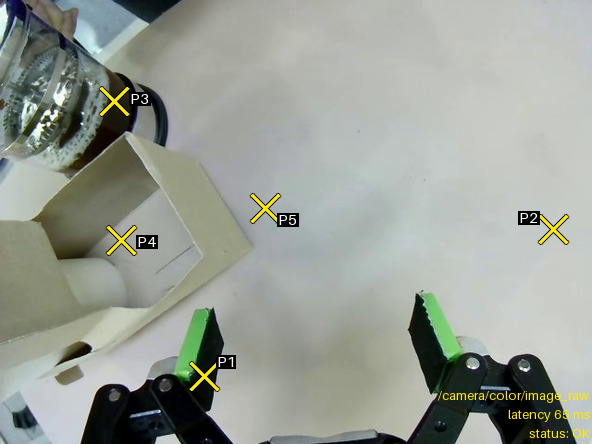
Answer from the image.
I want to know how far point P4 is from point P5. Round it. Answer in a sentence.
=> They're about 13 centimeters apart.
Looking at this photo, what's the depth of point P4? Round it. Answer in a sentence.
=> The depth is 26 centimeters.
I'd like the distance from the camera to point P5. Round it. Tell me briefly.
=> Looks like 24 centimeters.
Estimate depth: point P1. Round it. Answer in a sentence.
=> Its depth is about 10 centimeters.
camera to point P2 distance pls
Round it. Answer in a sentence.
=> I'd say 21 centimeters.
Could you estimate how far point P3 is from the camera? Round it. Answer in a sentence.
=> That's 19 centimeters.
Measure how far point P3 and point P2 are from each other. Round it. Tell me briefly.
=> Close to 33 centimeters.
